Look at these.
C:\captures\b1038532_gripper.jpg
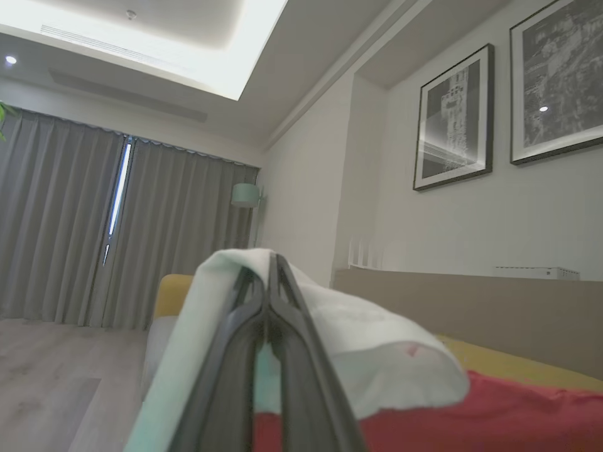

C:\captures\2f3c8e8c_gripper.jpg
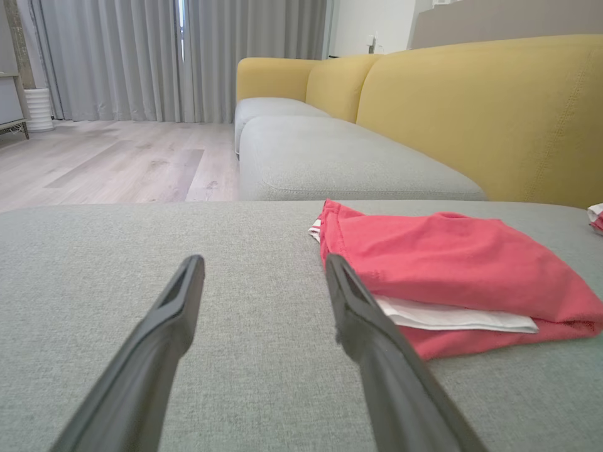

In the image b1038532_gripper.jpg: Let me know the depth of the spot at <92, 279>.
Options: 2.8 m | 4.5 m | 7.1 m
2.8 m
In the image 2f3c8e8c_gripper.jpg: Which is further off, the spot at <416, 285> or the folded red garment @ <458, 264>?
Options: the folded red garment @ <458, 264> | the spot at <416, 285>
the folded red garment @ <458, 264>
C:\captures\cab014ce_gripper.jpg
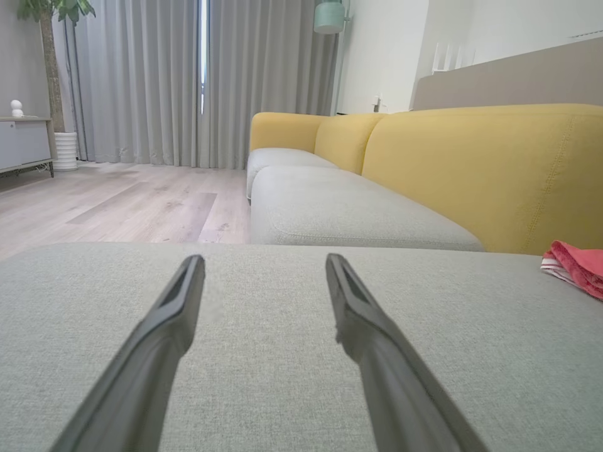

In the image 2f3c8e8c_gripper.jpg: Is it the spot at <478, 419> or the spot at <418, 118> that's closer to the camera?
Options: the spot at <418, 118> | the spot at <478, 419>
the spot at <478, 419>
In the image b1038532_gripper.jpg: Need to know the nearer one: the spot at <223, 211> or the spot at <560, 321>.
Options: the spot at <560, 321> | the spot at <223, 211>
the spot at <560, 321>
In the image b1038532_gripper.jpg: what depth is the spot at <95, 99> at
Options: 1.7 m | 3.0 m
3.0 m
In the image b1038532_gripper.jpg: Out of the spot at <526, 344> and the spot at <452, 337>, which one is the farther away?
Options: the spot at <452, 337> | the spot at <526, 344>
the spot at <452, 337>
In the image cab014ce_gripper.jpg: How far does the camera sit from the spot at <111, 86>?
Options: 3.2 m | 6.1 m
3.2 m
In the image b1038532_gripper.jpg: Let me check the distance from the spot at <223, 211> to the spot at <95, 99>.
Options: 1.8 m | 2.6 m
1.8 m
